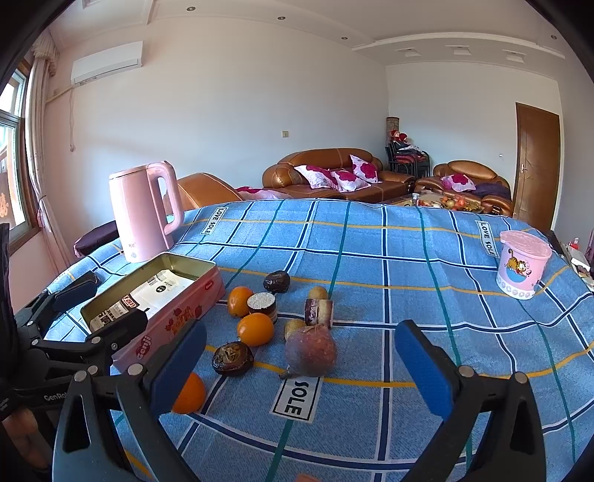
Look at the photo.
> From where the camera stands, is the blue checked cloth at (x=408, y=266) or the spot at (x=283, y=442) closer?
The spot at (x=283, y=442).
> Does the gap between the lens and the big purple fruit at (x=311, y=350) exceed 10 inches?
No.
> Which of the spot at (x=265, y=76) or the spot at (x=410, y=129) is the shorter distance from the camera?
The spot at (x=265, y=76).
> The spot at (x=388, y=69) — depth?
~126.3 inches.
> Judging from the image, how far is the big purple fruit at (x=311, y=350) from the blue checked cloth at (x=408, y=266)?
~9.6 inches.
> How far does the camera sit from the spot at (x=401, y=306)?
~10.5 inches.
